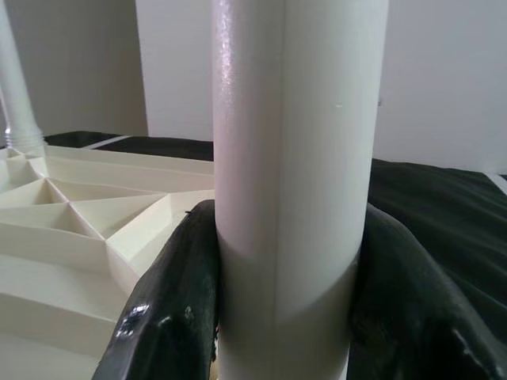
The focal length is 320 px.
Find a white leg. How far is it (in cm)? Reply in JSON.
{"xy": [298, 62], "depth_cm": 5.6}
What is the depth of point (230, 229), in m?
0.068
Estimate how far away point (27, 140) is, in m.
0.406
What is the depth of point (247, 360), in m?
0.074
